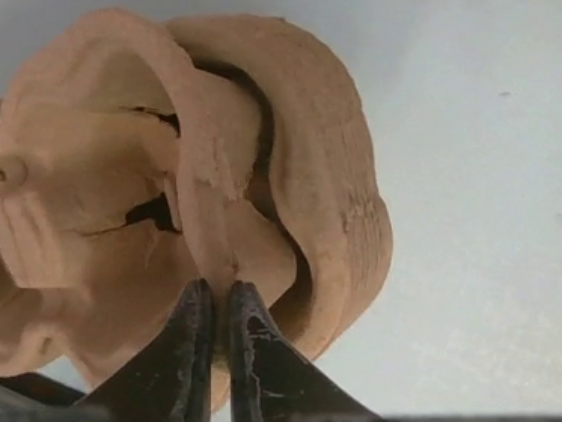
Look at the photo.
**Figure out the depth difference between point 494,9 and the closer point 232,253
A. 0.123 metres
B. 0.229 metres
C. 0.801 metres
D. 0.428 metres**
A

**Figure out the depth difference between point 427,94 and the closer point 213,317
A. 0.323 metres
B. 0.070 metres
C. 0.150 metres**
C

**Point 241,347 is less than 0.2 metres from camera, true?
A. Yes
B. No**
A

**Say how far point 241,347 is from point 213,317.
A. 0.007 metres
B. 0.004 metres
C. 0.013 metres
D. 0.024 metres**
D

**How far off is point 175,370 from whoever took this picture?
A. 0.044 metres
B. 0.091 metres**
B

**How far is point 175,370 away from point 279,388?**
0.016 metres.

